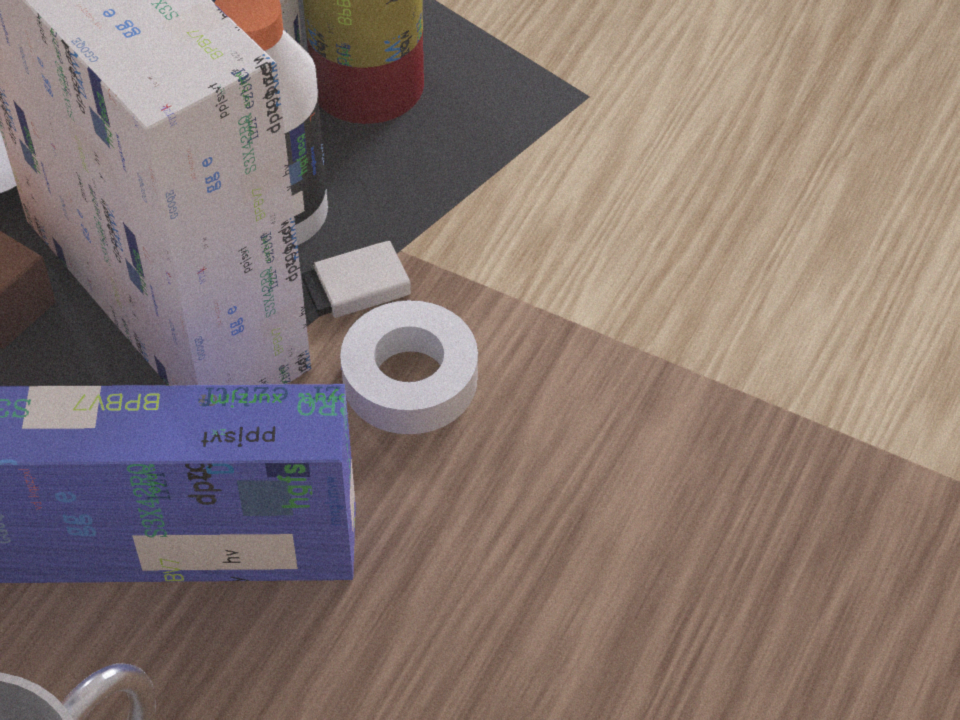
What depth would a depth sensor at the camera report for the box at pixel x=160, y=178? I'd estimate 65.2 cm.
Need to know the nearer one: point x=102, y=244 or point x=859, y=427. That's point x=102, y=244.
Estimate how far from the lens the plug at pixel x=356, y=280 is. Roughly 82.5 cm from the viewpoint.
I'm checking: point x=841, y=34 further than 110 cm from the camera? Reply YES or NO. YES.
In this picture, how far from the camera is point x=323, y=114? I'd say 90.7 cm.
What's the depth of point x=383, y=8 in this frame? Around 84.3 cm.
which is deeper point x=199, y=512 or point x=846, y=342 Point x=846, y=342 is further.
